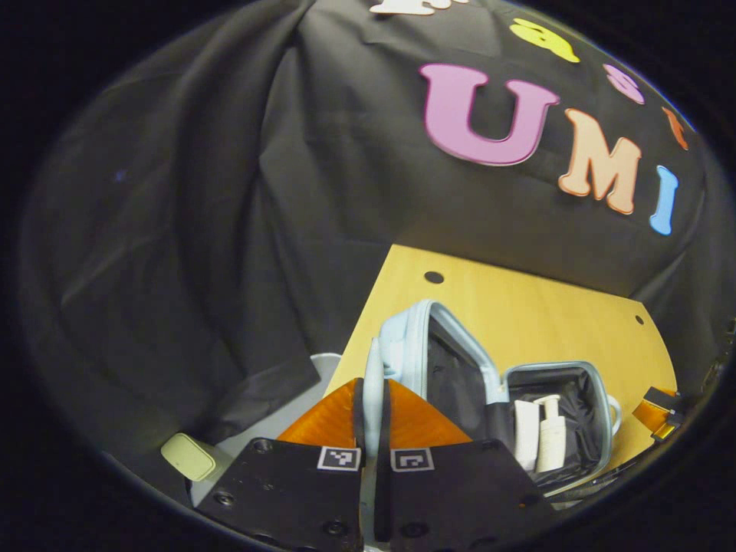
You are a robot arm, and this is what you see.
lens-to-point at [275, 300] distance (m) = 0.788
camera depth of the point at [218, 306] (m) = 0.581
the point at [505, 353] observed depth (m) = 0.412
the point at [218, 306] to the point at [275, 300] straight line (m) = 0.228
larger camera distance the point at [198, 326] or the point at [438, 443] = point at [198, 326]
